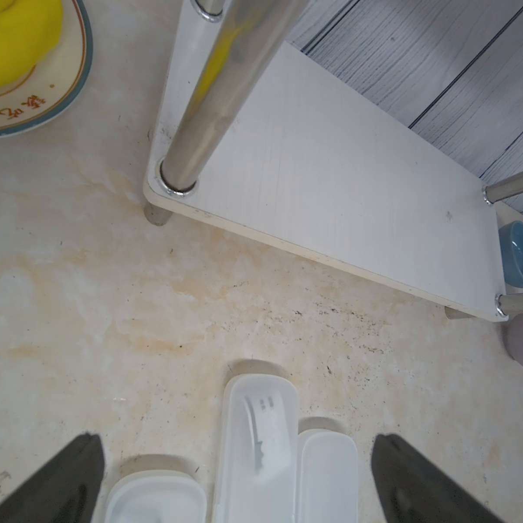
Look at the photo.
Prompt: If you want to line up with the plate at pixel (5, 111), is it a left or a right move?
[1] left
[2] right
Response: [1] left

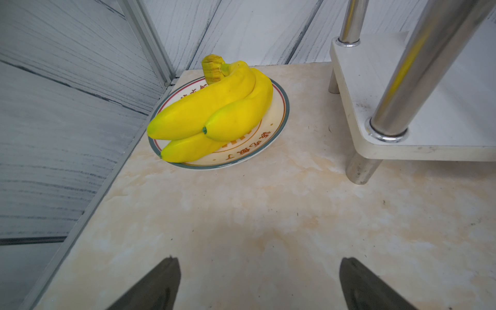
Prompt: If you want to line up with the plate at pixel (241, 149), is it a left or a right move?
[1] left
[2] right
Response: [1] left

